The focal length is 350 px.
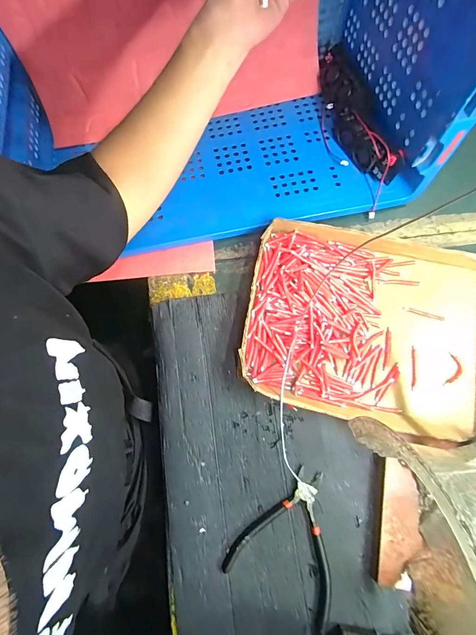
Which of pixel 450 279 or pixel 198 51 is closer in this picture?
pixel 198 51

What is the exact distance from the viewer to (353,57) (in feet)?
1.758

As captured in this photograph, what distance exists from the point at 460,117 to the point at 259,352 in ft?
1.147

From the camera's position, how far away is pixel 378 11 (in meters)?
0.463

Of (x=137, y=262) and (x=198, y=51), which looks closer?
(x=198, y=51)

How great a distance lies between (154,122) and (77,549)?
15.68 inches

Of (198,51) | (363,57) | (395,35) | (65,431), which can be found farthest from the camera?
(363,57)

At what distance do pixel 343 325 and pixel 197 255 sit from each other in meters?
0.225

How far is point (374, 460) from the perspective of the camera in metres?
0.462

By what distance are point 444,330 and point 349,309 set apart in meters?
0.132

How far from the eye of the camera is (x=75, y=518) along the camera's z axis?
271 mm

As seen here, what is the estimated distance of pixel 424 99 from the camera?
1.396 feet

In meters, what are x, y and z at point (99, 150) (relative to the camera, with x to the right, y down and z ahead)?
(-0.150, -0.181, 0.360)

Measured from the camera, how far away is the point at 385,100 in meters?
0.498

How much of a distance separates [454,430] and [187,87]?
0.509 metres

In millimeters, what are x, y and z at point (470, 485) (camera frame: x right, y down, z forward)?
(200, 145, 324)

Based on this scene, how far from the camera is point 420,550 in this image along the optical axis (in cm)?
42.0

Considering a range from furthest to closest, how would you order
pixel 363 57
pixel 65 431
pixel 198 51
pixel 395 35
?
pixel 363 57, pixel 395 35, pixel 198 51, pixel 65 431

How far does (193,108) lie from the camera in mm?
355

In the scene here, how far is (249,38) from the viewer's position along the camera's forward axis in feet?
1.148

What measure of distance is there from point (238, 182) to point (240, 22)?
213mm

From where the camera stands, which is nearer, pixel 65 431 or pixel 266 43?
pixel 65 431

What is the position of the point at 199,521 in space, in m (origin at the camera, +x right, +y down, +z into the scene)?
(-0.048, 0.243, 0.430)
